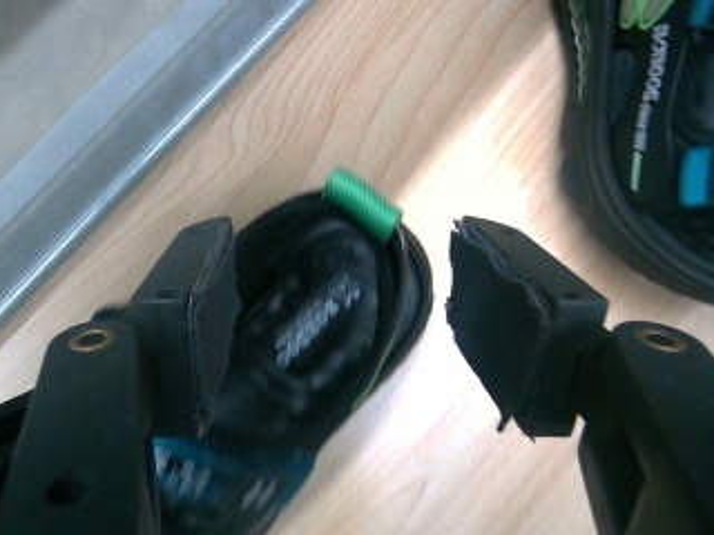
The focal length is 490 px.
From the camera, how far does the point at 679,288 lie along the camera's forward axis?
0.200 metres

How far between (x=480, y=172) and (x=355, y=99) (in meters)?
0.064

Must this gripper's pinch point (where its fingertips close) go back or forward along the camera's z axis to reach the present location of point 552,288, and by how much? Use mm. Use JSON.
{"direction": "back", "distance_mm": 25}

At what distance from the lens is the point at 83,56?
0.644 ft

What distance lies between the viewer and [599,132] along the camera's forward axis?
0.675ft

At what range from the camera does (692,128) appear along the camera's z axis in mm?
180

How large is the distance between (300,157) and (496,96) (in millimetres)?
94

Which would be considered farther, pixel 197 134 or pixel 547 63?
pixel 547 63

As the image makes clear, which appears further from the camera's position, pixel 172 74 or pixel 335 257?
pixel 172 74

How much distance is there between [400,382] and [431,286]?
4.2 centimetres

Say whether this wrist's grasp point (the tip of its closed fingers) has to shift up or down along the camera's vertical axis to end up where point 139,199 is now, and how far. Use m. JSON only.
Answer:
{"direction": "up", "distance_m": 0.024}

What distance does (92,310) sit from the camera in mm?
187

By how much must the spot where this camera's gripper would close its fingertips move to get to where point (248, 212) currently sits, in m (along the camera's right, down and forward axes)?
(-0.041, -0.018, 0.094)

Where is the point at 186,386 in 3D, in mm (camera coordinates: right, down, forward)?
(-28, 20, 77)

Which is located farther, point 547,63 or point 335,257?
point 547,63

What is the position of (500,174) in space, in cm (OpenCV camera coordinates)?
(6.3, -4.1, 22.1)

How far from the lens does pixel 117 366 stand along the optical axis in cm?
6.5

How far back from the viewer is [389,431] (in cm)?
20.0

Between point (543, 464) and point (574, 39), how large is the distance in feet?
0.610

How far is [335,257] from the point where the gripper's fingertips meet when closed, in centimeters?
6.0

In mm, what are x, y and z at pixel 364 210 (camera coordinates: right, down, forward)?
(2, -20, 173)

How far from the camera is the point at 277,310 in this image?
158 millimetres

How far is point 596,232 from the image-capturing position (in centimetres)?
21.9

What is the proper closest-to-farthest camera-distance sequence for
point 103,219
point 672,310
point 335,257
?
point 335,257 < point 103,219 < point 672,310

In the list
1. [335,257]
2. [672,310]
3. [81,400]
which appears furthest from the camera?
[672,310]

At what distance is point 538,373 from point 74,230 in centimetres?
18.2

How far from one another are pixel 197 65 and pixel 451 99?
113 mm
